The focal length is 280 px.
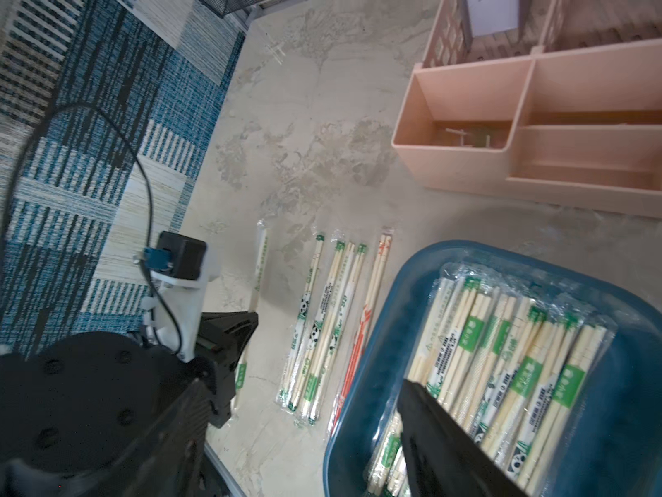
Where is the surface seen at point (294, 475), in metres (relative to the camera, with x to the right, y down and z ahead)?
(-0.045, 0.250, 0.330)

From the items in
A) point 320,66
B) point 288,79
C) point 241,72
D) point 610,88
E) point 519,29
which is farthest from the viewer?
point 241,72

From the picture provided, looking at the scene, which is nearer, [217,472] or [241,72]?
[217,472]

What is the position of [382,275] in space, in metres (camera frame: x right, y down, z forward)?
(0.058, 0.029, 0.331)

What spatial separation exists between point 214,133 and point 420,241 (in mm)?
492

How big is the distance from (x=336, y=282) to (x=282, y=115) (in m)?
0.297

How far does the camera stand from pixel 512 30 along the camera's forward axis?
0.294 metres

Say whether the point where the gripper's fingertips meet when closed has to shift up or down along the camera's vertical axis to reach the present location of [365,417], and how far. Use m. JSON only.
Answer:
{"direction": "down", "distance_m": 0.100}

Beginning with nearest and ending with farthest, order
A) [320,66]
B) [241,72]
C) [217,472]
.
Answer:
[217,472], [320,66], [241,72]

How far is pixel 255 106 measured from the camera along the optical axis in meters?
0.524

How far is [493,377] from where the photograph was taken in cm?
24.8

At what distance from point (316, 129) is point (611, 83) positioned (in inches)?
12.36

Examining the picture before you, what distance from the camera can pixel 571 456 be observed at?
0.722ft

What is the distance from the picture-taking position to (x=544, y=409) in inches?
8.91

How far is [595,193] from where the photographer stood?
0.710 ft

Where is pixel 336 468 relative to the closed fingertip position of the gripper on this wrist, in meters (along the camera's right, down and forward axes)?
(0.012, 0.130, 0.153)

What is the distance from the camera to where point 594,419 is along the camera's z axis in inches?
8.62

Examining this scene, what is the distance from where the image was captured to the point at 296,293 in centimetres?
38.8

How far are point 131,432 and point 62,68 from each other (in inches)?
23.11

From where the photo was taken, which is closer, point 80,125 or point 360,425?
point 360,425

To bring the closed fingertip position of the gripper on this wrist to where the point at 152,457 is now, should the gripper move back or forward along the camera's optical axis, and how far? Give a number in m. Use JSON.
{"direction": "back", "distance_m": 0.032}

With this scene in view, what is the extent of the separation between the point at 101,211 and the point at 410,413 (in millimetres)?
645

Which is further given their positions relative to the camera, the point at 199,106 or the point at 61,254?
the point at 199,106

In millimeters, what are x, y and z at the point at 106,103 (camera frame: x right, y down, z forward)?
(-418, -251, 478)

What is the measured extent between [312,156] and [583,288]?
1.091ft

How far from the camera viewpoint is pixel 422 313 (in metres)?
0.281

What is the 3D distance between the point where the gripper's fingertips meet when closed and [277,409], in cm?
30.8
